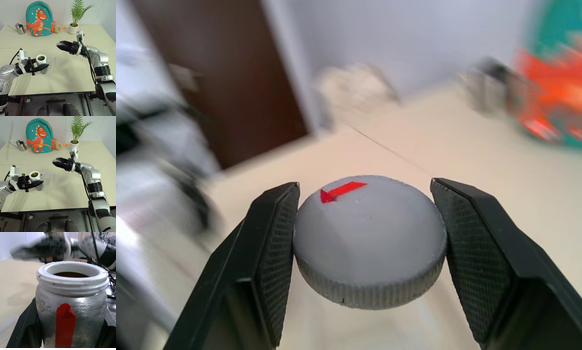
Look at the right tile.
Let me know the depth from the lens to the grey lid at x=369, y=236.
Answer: 8.1 cm from the camera.
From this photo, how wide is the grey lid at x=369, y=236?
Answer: roughly 4.3 cm
